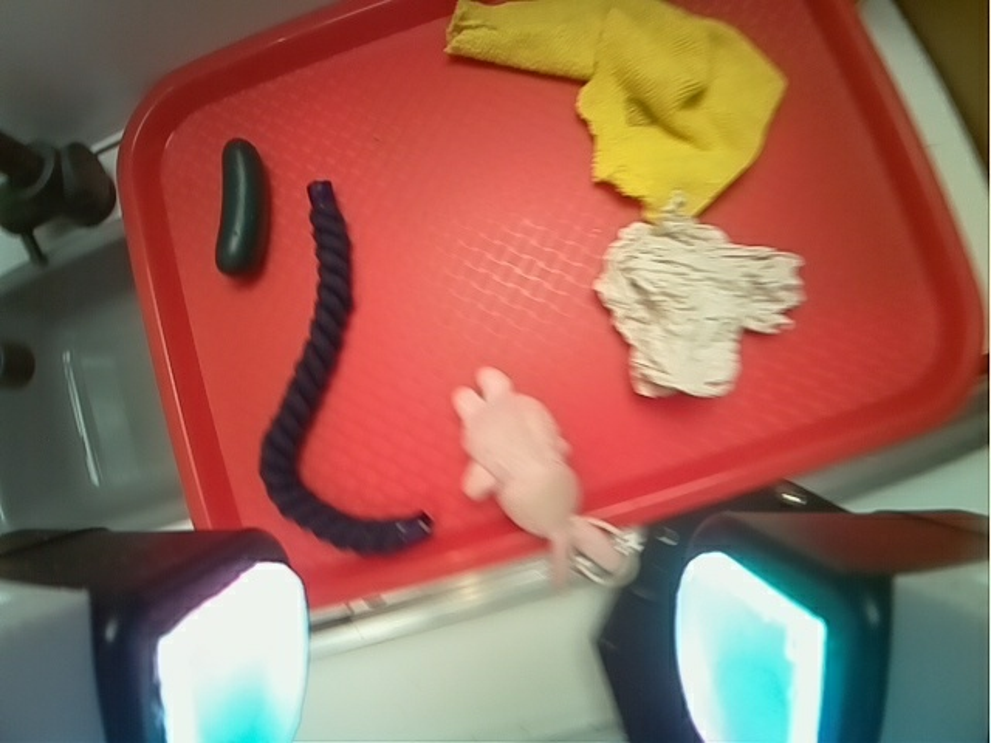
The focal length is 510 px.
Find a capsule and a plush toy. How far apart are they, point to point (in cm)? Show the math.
Capsule: pixel (240, 206), depth ≈ 27.0 cm
Plush toy: pixel (519, 449), depth ≈ 24.5 cm
Gap across the image ≈ 19.4 cm
Depth gap = 27.0 − 24.5 = 2.5 cm
Straight-line distance = √(gap across the image² + depth gap²) = √(19.4² + 2.5²) = 19.6 cm
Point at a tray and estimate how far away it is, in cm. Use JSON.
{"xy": [867, 232], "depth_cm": 25.5}
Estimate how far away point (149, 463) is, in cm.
29.6
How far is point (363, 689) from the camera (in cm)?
27.5
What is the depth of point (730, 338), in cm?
24.8
